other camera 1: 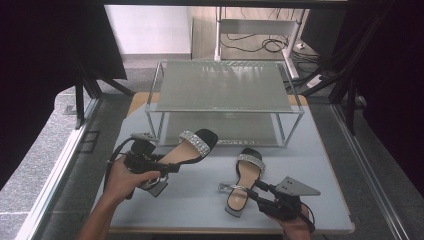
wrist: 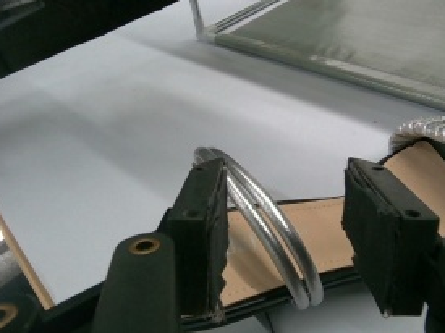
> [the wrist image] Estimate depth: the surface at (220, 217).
8.9 centimeters
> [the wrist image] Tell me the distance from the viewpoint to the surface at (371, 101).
28.7 centimeters
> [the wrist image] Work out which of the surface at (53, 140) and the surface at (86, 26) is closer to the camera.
The surface at (53, 140)
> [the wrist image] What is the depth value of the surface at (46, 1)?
116.4 centimeters
